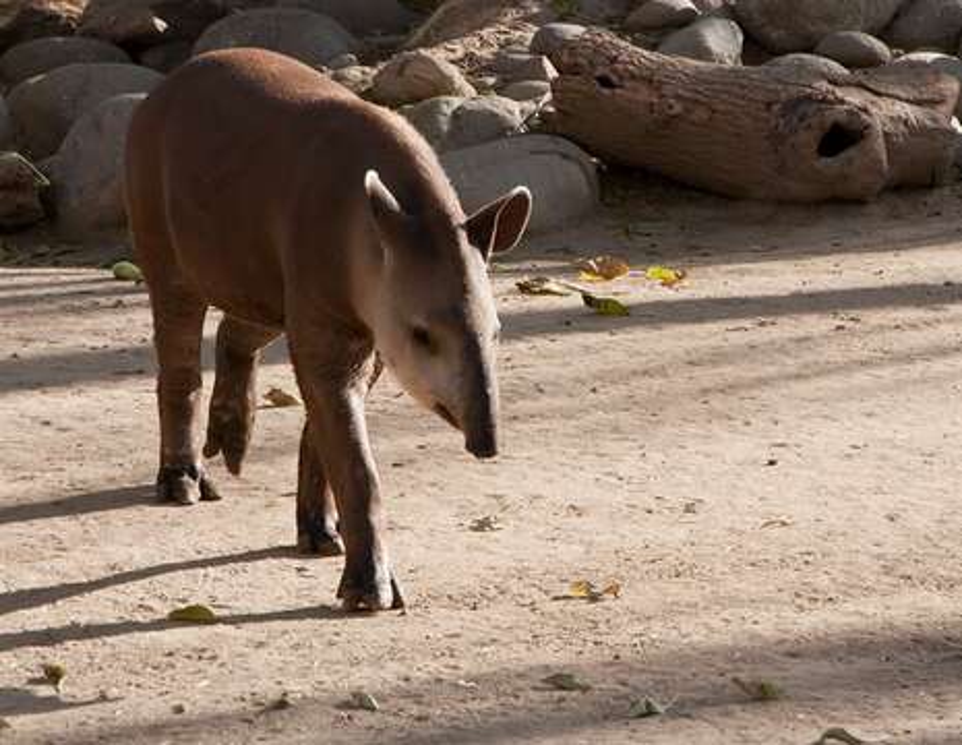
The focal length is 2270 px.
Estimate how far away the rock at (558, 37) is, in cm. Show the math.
Edges: (530, 50), (586, 27)
Actual size ≈ 43.0 cm
Size in pixels = sqrt((586 - 530)^2 + (50 - 27)^2) = 61 px
Distance = focal length * actual size / size in pixels = 2270 * 43.0 / 61 = 1600.2 cm
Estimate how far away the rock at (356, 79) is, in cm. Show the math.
Edges: (329, 74), (376, 74)
Actual size ≈ 33.8 cm
Size in pixels = 376 - 329 = 47 px
Distance = focal length * actual size / size in pixels = 2270 * 33.8 / 47 = 1632.5 cm
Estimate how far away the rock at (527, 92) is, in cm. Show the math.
Edges: (499, 94), (550, 87)
Actual size ≈ 36.2 cm
Size in pixels = sqrt((550 - 499)^2 + (94 - 87)^2) = 51 px
Distance = focal length * actual size / size in pixels = 2270 * 36.2 / 51 = 1611.3 cm
